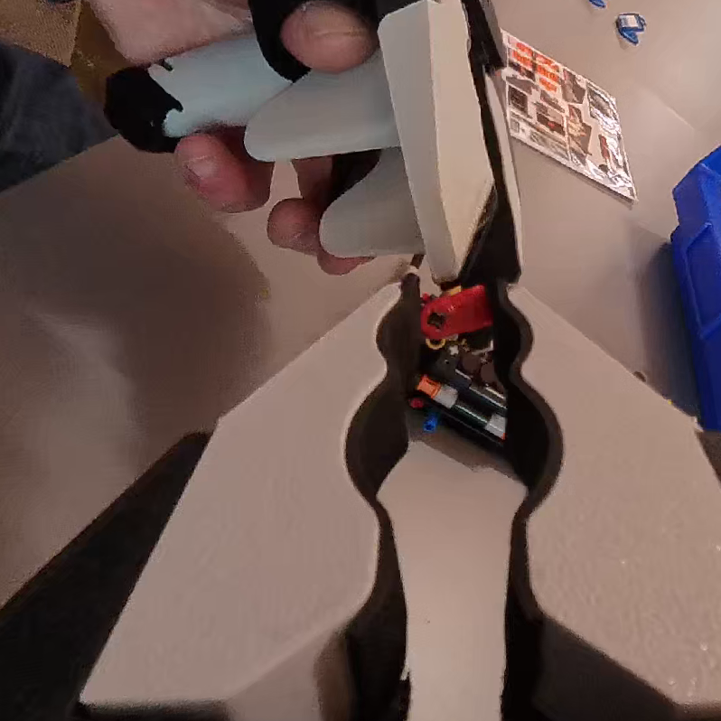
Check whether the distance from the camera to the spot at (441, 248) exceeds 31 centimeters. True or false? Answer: False.
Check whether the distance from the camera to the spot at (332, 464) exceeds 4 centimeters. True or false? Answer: True.
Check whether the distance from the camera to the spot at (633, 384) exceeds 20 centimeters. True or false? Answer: False.
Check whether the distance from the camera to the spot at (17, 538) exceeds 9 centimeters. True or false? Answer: True.
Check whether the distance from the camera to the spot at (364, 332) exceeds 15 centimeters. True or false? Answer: False.
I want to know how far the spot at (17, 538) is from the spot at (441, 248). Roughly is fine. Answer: 0.14 meters.
